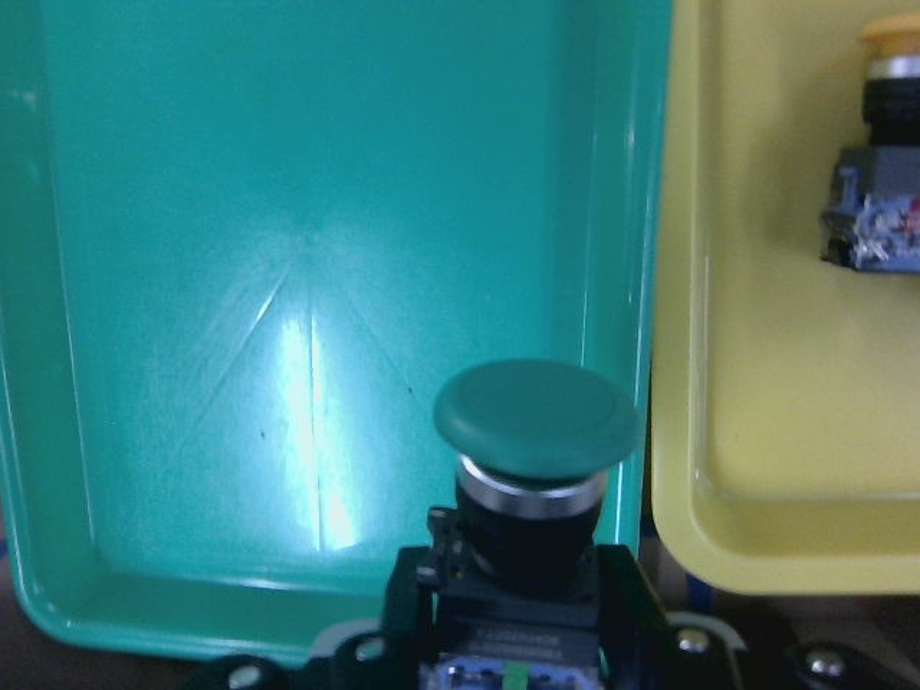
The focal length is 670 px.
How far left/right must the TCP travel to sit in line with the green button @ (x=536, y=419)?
For the green button @ (x=536, y=419): 0.3 cm to the right.

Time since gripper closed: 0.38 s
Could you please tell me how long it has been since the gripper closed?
0.38 s

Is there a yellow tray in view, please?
Yes, there is a yellow tray in view.

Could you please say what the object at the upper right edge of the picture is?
It appears to be a push-button switch with an orange cap, partly cut off by the edge of the photo.

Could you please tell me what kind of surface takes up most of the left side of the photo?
A shiny teal-green tray

